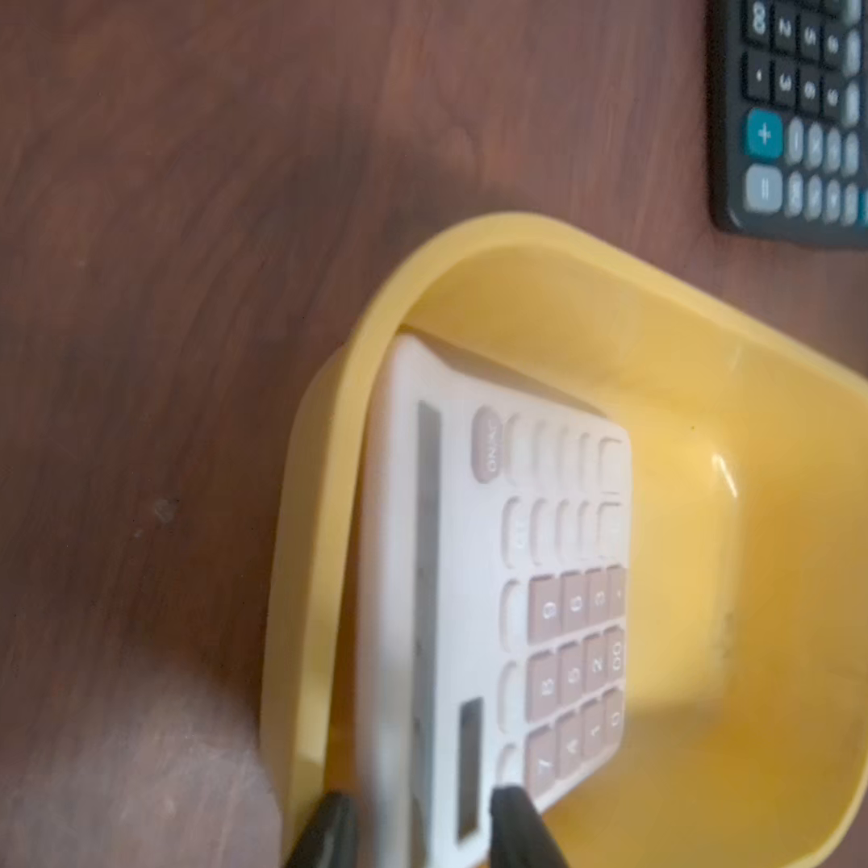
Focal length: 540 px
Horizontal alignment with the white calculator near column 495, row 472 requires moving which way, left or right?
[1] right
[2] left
[1]
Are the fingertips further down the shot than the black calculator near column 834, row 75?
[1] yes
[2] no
[1]
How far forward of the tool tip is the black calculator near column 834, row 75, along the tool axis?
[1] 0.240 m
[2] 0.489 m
[1]
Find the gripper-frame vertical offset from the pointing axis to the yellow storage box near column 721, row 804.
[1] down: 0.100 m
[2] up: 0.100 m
[1]
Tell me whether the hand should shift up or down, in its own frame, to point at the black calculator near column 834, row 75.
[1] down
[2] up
[2]
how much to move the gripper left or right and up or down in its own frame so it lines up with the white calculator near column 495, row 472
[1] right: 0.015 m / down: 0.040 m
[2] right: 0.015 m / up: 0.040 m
[2]
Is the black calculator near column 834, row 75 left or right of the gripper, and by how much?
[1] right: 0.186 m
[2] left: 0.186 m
[1]
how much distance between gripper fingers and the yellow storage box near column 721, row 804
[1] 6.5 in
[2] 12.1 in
[1]
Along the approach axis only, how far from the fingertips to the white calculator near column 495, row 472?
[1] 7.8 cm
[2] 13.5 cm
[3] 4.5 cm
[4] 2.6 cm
[3]
